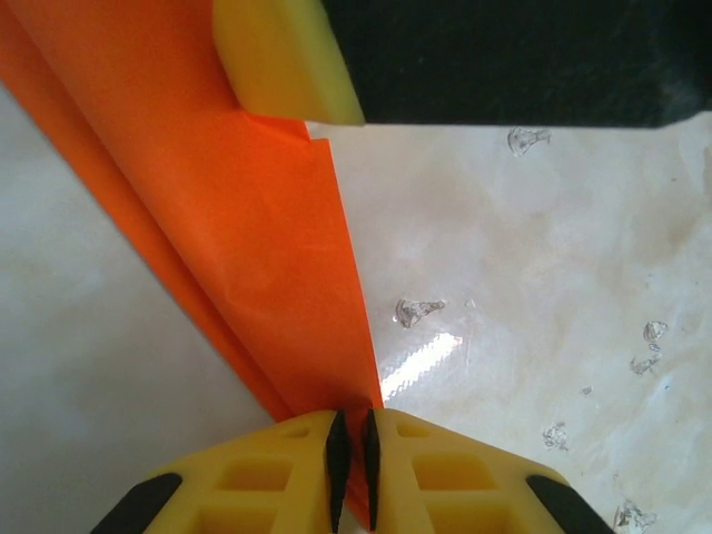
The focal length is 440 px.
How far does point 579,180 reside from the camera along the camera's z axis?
11.8 cm

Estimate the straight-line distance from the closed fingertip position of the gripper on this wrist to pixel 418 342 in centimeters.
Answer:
2.5

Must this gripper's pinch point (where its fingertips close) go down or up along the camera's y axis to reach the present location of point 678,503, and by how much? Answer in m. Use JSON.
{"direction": "down", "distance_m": 0.038}

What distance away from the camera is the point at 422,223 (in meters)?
0.10

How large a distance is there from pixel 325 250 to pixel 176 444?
0.154 feet

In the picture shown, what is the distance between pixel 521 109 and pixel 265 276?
0.182 feet

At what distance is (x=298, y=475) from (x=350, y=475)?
0.03 metres

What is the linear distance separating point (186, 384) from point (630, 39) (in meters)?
0.08

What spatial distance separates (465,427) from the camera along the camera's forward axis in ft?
0.35

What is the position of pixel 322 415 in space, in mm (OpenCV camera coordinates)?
(-5, 28, 85)

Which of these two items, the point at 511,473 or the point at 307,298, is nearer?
the point at 511,473

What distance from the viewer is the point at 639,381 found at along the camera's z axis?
12.7 cm

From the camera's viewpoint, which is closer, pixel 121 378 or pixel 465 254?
pixel 121 378

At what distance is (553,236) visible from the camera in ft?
0.38

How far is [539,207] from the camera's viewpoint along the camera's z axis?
114mm

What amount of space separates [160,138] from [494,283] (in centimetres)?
8.1

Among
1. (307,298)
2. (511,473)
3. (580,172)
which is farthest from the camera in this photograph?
(580,172)

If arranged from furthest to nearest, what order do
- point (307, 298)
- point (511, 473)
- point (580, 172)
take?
point (580, 172)
point (307, 298)
point (511, 473)

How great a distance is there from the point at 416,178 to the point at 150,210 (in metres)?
0.06

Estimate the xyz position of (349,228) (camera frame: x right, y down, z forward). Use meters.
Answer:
(0.000, -0.009, 0.095)

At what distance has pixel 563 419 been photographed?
117mm

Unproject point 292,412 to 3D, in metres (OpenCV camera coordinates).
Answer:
(-0.012, 0.029, 0.090)

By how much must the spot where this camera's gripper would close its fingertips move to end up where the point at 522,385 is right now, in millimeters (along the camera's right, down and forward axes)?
(44, -5, 19)

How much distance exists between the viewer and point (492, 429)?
0.358ft

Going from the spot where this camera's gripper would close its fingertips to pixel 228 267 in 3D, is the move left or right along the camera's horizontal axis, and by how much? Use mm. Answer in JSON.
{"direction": "left", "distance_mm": 24}

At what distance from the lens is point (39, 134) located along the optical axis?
0.245 ft

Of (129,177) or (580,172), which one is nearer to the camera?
(129,177)
